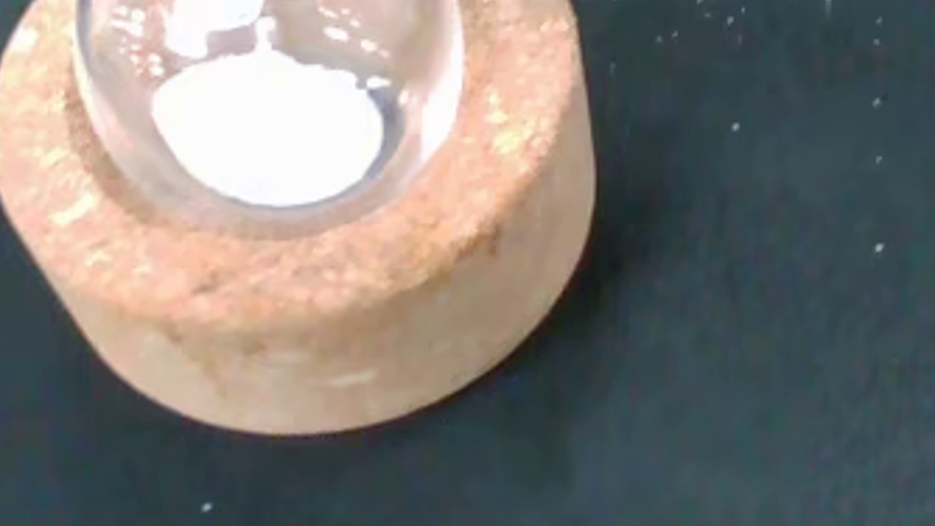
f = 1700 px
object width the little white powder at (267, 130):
25mm
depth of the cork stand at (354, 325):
205mm
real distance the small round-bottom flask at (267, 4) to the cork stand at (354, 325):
39mm
